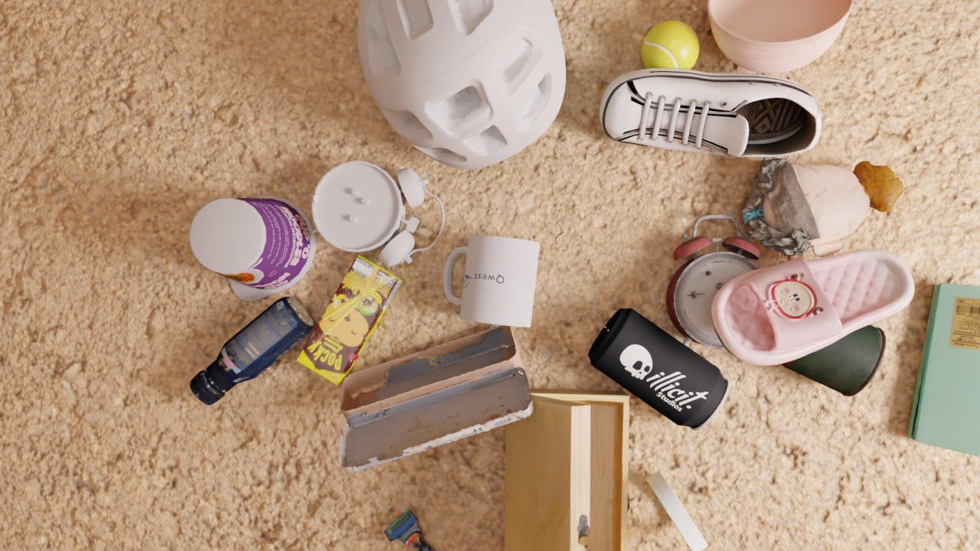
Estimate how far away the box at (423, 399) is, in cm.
78.6
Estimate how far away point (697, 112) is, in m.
0.737
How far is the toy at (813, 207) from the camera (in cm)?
79.9
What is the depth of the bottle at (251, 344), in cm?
84.2
